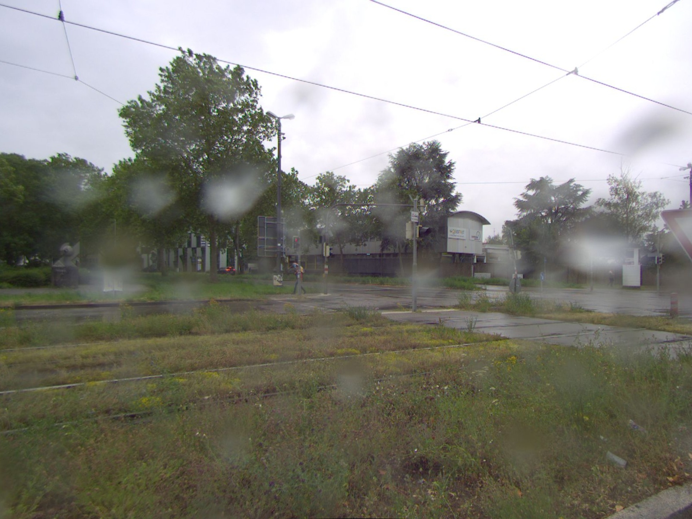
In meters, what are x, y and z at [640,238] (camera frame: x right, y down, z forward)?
(3.27, -0.23, 4.60)

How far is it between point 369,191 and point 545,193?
131ft

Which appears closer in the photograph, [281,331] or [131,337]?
[131,337]

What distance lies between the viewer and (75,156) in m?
68.3

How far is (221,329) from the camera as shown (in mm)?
9432

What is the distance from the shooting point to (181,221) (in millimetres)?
41898

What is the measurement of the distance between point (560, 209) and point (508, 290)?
6647 cm

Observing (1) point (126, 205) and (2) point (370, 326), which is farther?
(1) point (126, 205)

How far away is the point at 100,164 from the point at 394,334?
73.9m

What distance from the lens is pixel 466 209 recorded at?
62088 mm

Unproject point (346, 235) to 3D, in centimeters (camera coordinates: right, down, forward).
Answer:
(19, -343, 6220)

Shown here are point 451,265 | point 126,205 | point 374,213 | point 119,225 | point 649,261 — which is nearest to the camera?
point 649,261

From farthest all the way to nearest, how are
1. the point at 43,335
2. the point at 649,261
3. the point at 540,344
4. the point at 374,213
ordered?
the point at 374,213 → the point at 43,335 → the point at 540,344 → the point at 649,261

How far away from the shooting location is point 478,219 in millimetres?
63758

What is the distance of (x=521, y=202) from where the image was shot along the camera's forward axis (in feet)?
250

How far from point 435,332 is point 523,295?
7.73 metres

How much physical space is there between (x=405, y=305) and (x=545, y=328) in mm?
5569

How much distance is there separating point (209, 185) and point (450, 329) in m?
28.6

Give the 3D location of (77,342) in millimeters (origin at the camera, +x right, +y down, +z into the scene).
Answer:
(-4710, 1400, 7670)

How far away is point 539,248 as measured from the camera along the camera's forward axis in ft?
159

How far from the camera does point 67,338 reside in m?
8.31

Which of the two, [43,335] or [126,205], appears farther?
[126,205]

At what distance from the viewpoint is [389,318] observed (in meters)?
11.4
